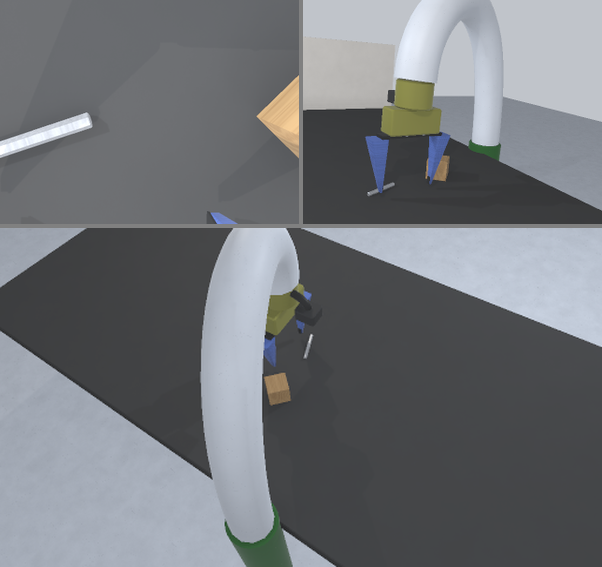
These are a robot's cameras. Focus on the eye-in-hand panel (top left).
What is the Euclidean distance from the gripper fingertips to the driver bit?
0.045 meters
